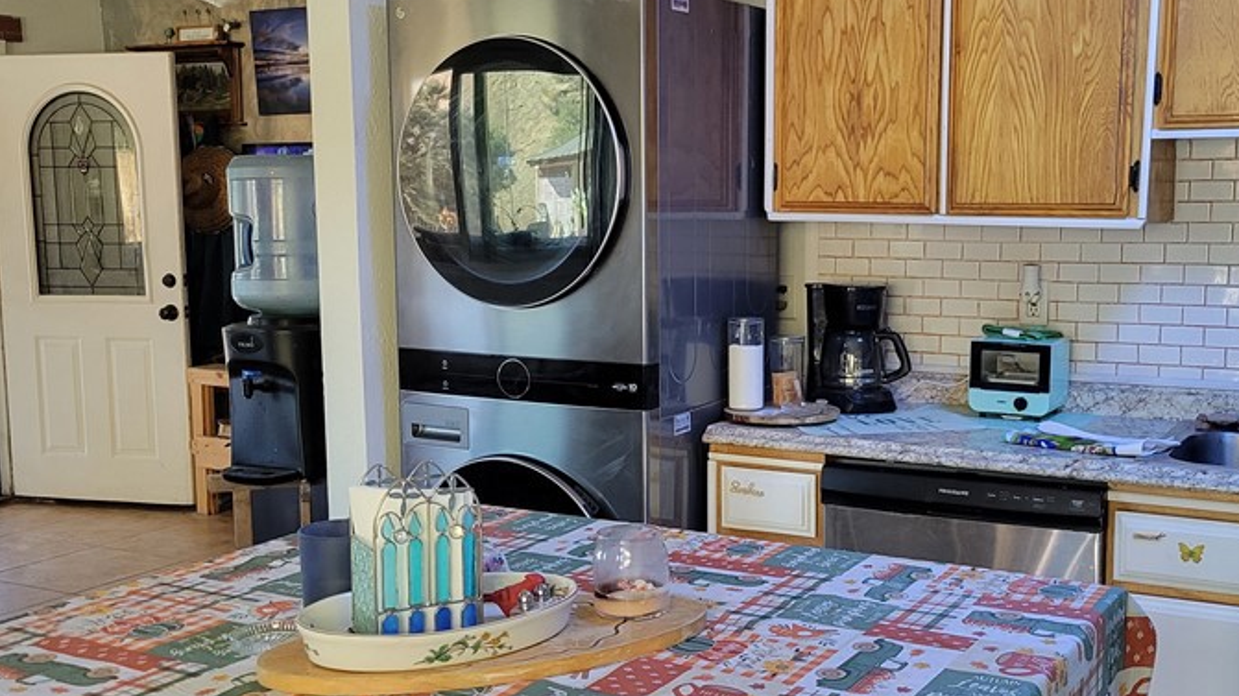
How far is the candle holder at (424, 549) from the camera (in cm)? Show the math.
Opposite edges: (420, 466), (420, 633)
Actual size ≈ 19.6 cm
Size in the image = 633 − 466 = 167 px
Focal length ≈ 1420 px
Depth = focal length × actual size ÷ size in the image = 1420 × 19.6 ÷ 167 = 166.7 cm
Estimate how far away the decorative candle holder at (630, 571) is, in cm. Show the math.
Opposite edges: (629, 523), (629, 618)
Actual size ≈ 11.8 cm
Size in the image = 618 − 523 = 95 px
Depth = focal length × actual size ÷ size in the image = 1420 × 11.8 ÷ 95 = 176.4 cm
